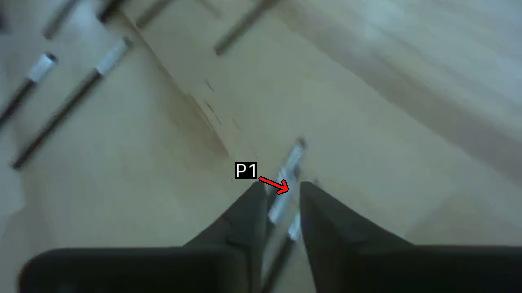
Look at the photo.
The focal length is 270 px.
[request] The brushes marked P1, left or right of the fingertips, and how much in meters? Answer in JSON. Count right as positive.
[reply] {"right_m": 0.007}
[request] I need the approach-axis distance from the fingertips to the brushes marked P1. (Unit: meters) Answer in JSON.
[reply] {"answer_m": 0.047}
